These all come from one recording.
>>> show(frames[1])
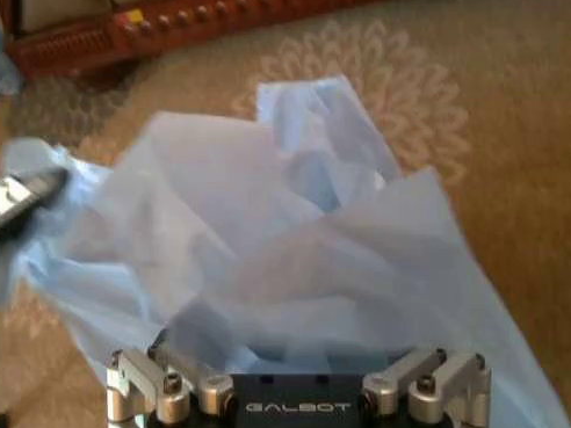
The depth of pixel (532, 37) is 674 mm.
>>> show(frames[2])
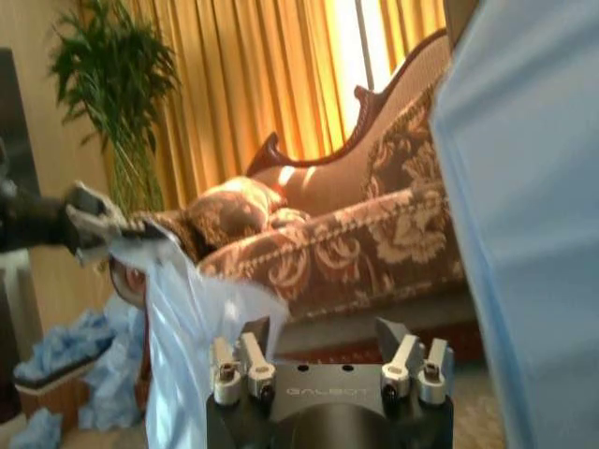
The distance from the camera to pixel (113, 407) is 1216 mm.
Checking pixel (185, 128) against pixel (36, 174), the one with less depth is pixel (36, 174).
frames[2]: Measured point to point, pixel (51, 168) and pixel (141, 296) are 1611 mm apart.
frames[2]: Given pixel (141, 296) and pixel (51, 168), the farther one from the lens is pixel (51, 168).
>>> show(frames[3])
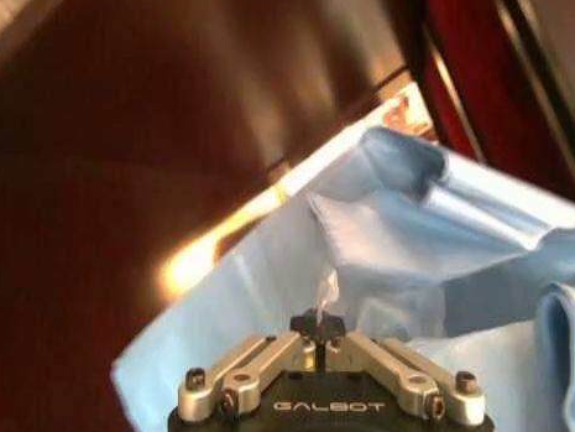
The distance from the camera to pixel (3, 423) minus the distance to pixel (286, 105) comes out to -527 mm.
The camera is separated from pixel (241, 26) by 595 mm.
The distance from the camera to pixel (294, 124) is 1127 mm.
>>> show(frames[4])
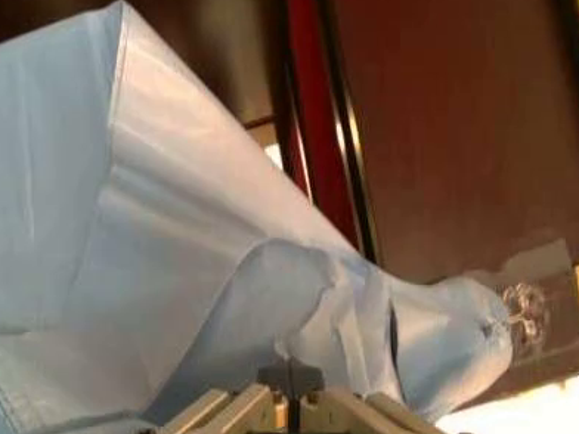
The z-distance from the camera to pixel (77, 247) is 229 mm.
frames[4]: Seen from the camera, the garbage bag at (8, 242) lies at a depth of 228 mm.
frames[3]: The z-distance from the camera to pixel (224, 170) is 1120 mm.
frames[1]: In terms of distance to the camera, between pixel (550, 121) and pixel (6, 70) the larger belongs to pixel (6, 70).
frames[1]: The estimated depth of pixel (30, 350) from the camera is 644 mm.
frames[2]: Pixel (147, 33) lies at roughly 2091 mm from the camera.
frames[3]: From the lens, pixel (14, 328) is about 490 mm away.
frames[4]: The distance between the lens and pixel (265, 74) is 1026 mm.
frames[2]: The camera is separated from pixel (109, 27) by 1954 mm.
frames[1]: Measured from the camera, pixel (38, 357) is 636 mm away.
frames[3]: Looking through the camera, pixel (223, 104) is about 781 mm away.
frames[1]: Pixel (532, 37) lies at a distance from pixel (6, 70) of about 1144 mm.
